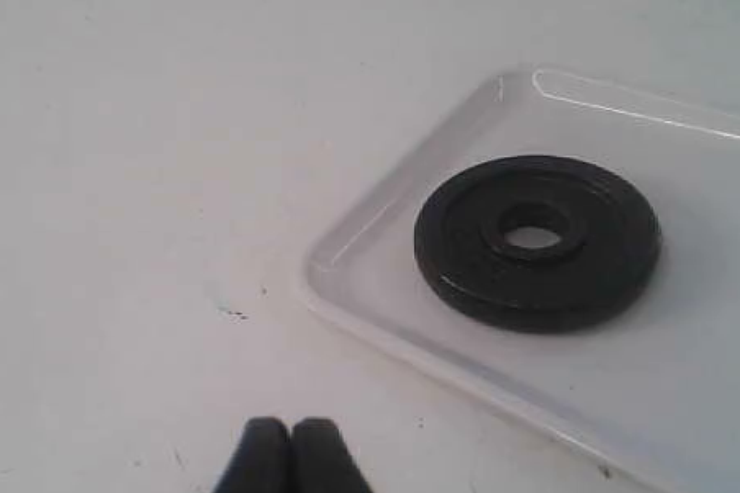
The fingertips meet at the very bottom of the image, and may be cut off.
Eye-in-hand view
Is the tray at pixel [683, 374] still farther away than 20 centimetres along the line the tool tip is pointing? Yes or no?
No
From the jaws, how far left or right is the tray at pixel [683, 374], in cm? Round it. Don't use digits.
Thirteen centimetres right
